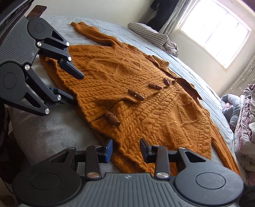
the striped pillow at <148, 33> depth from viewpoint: 1.067 m
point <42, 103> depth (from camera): 0.108 m
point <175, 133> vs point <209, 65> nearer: point <175, 133>
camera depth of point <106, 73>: 0.258 m
